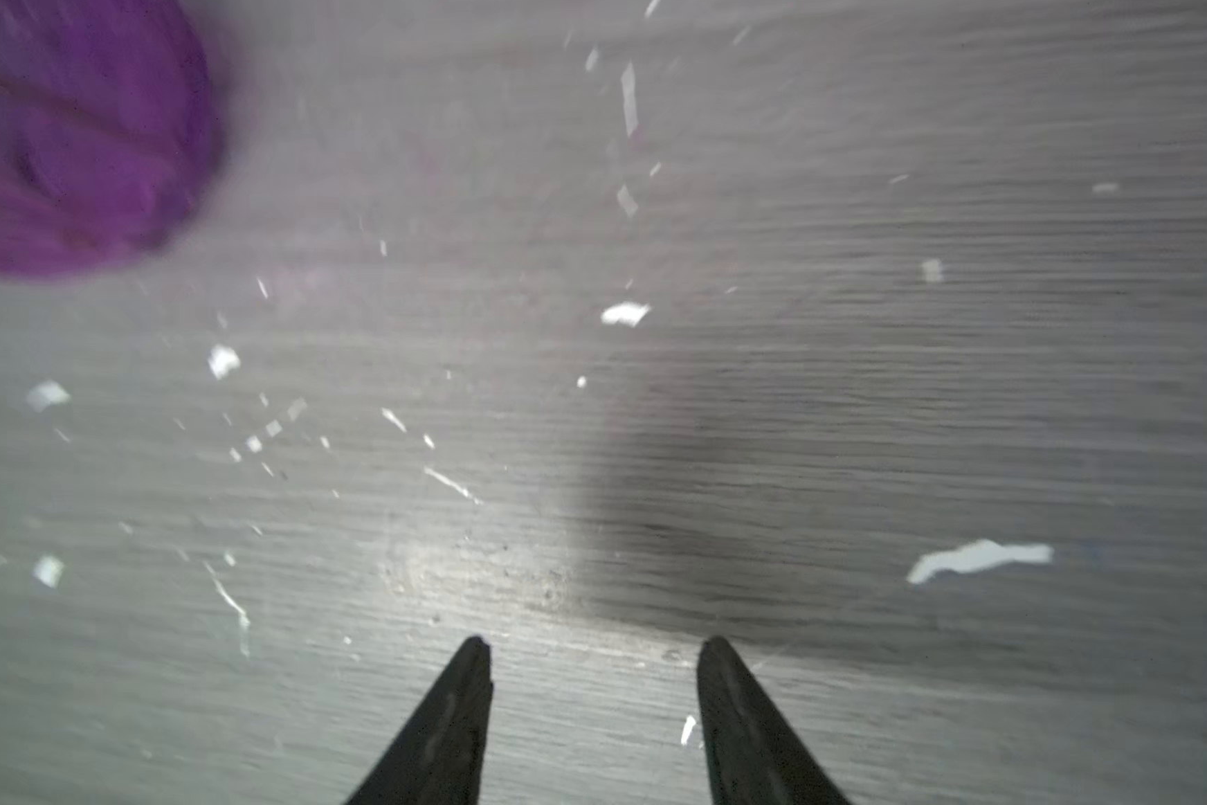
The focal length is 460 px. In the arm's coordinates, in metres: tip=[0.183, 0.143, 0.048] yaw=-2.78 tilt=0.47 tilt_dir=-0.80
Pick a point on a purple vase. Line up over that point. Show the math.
Purple vase: pixel (89, 105)
Where the gripper would land: (626, 571)
Error right in the picture ≈ -0.145 m
Error up in the picture ≈ 0.125 m
Picture right, in the arm's axes = (cos(yaw), sin(yaw)) = (cos(-2.78), sin(-2.78)) = (-0.935, -0.354)
Picture up, in the arm's axes = (-sin(yaw), cos(yaw)) = (0.354, -0.935)
Move = error right × picture right + error up × picture up = -0.145 × (-0.935, -0.354) + 0.125 × (0.354, -0.935) = (0.180, -0.066) m
Goal = tip + move = (0.183, 0.143) + (0.180, -0.066) = (0.363, 0.077) m
Distance to move = √(0.180² + (-0.066)²) = 0.192 m
Lined up already (within 0.02 m)? 0.192 ≥ 0.02, so no
